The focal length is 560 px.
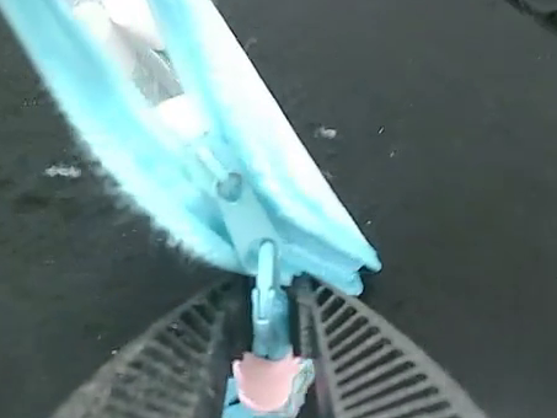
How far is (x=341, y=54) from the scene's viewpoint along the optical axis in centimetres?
35.1

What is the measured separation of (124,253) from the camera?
0.26 m

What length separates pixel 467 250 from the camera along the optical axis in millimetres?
293

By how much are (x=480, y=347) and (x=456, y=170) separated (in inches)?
4.02

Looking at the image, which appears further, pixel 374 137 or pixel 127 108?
pixel 374 137

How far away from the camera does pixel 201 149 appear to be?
142 millimetres

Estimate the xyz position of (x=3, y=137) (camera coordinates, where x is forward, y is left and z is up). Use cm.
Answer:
(28.1, 13.6, 3.6)

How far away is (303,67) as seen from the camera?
1.115ft

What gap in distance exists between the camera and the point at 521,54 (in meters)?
0.38

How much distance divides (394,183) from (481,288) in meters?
0.07

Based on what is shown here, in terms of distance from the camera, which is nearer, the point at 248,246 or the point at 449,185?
the point at 248,246

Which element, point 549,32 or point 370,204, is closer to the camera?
point 370,204

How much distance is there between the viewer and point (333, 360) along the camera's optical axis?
4.03 inches

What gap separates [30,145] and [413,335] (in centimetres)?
20.9

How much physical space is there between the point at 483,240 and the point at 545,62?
0.16m

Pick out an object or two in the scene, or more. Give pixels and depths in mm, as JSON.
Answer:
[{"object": "slider", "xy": [233, 186], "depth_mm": 144}]

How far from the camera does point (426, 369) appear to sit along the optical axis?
0.10m

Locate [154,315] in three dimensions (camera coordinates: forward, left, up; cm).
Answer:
(25.1, 5.5, -4.7)
